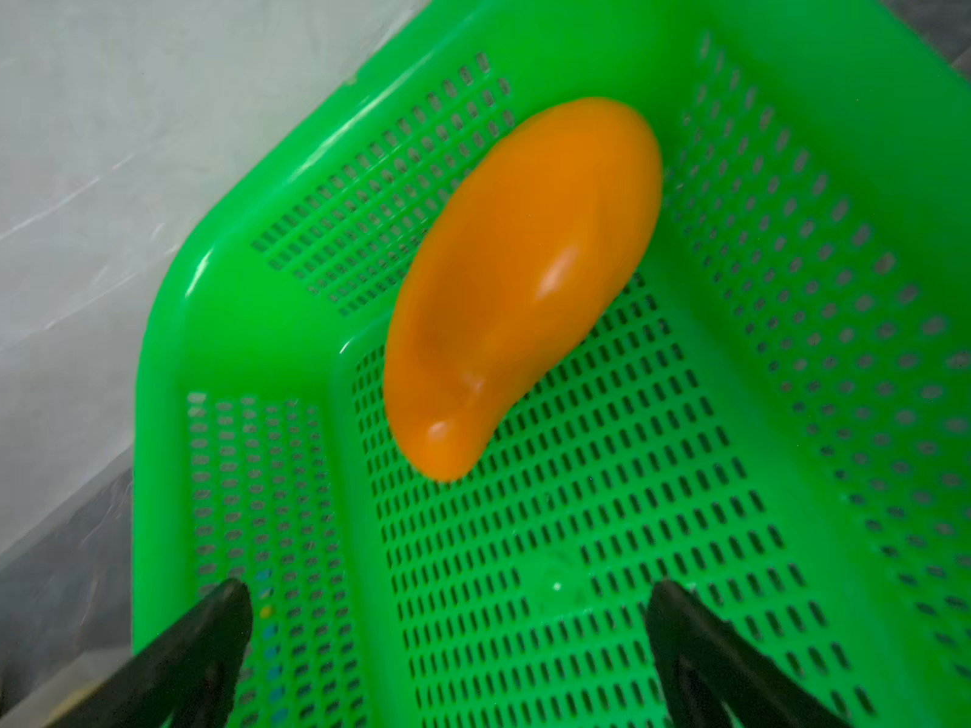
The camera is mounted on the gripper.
[request] Report the vector from the camera to the curved mango as three numbers in cm, with axes x right, y up, z backward.
[reply] 2.1, 2.5, -13.7
